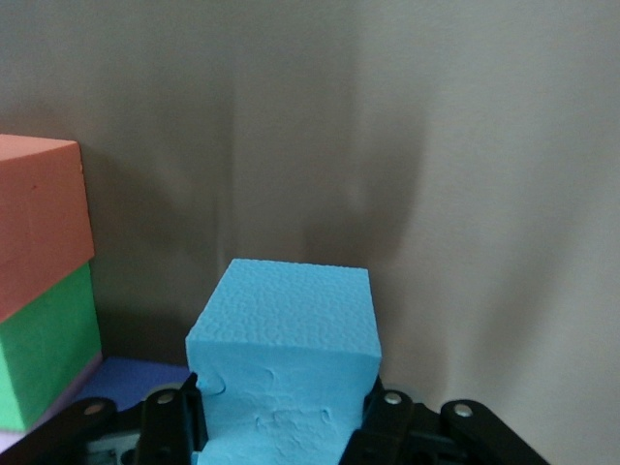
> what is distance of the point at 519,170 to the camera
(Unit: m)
0.165 meters
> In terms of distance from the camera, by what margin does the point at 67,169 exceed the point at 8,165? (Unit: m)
0.032 meters
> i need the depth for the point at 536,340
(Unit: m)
0.197 meters
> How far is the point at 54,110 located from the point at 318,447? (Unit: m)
0.178 meters
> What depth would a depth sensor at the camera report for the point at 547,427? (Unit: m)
0.220 meters
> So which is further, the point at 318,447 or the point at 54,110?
the point at 54,110
